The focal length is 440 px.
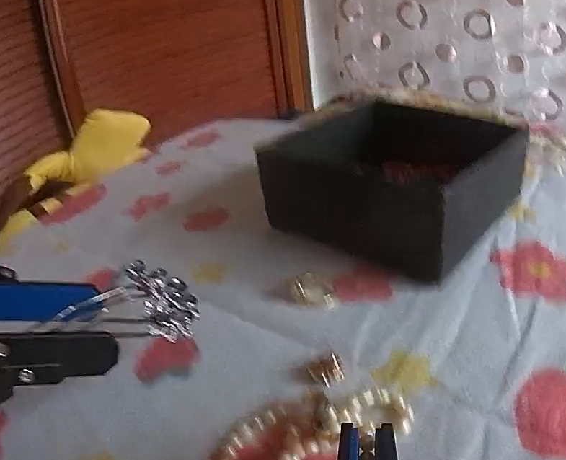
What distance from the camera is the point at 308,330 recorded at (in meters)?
0.21

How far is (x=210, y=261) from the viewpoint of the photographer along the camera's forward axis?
0.28 meters

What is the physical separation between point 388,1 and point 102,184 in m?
1.95

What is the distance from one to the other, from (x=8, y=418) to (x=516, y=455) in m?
0.25

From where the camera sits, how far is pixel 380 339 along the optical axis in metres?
0.20

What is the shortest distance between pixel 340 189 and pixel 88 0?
0.89 metres

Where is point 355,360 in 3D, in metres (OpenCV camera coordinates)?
(0.031, 0.057, 0.186)

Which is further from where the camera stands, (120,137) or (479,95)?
(479,95)

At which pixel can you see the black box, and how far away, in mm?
(391, 188), 209 mm

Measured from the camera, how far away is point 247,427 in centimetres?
16.5

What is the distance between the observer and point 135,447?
166 mm

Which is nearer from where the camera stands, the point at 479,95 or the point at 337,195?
the point at 337,195

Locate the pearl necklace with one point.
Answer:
(290, 440)

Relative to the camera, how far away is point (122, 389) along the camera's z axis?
0.644 feet

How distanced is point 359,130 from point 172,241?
15.9 cm

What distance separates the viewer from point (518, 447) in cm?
13.2

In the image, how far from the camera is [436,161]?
0.31m

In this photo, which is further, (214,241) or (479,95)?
(479,95)

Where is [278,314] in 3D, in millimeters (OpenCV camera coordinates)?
(-2, 43, 222)
